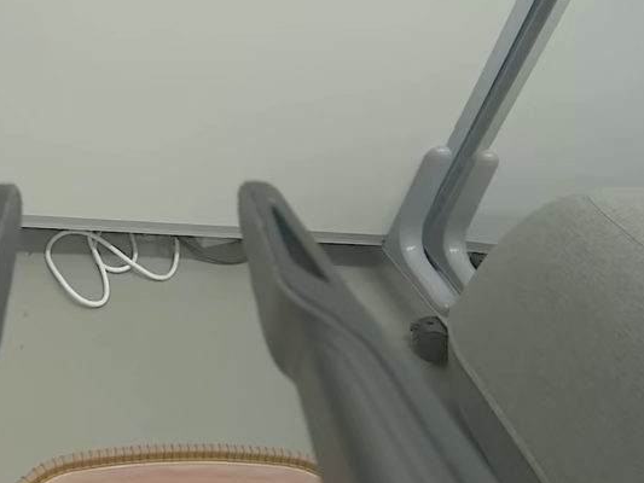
- I need to know: is the spot at pixel (429, 223) nearer the camera than the spot at pixel (88, 204) is?
- no
- Estimate the distance between the camera and the spot at pixel (308, 28). Tell me briefly.
- Looks like 72.2 cm.
- Okay, the spot at pixel (104, 11) versus the spot at pixel (76, 208): which one's closer to the camera? Tell me briefly.
- The spot at pixel (104, 11), it seems.
- What is the true 3D distance from the spot at pixel (88, 204) to the spot at pixel (76, 208)? Tell me briefly.
- Just about 1.8 cm.
- what is distance of the spot at pixel (100, 70) to the camera
Answer in a sentence.
- I'd estimate 65.1 cm.
- From this vantage point, how far off is the spot at pixel (109, 112)? Answer in a sentence.
- It's 69.1 cm away.
